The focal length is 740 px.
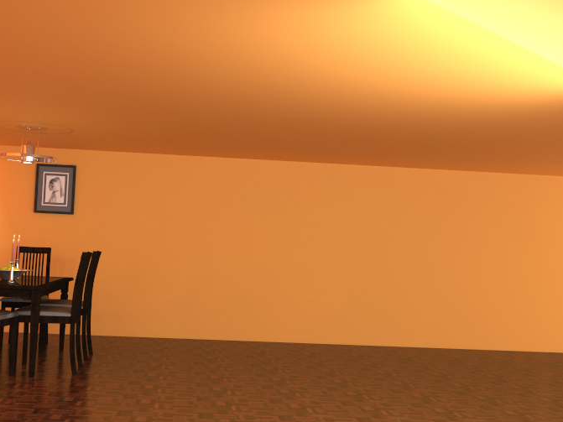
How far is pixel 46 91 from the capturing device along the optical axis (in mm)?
4149

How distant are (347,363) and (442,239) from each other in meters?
1.94

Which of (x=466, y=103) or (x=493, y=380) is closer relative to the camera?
(x=466, y=103)

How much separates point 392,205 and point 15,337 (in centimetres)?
385

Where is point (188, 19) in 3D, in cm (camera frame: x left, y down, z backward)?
(34, -71, -274)

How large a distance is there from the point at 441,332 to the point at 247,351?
6.68ft

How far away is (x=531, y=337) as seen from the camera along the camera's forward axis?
7.33 metres

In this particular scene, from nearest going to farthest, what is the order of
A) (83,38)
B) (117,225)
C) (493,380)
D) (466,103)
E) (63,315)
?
(83,38) → (466,103) → (63,315) → (493,380) → (117,225)

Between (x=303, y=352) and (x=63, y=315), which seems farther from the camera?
(x=303, y=352)

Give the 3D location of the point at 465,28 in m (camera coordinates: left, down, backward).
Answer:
(-0.67, -0.66, -2.75)

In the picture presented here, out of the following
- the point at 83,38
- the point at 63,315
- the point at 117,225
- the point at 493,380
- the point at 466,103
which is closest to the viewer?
the point at 83,38

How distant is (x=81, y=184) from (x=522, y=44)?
482 cm

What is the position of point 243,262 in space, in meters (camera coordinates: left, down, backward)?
(0.36, 0.48, -7.00)

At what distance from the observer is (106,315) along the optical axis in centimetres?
681

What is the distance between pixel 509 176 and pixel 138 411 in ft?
15.8

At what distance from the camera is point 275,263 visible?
7.04 meters

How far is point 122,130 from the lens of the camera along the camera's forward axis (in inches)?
218

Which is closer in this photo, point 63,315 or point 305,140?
point 63,315

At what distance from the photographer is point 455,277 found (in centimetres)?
726

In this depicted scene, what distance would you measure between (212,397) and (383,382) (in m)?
1.39

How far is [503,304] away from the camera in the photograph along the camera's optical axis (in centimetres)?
731

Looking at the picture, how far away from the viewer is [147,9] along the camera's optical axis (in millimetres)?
2632

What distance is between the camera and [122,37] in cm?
300
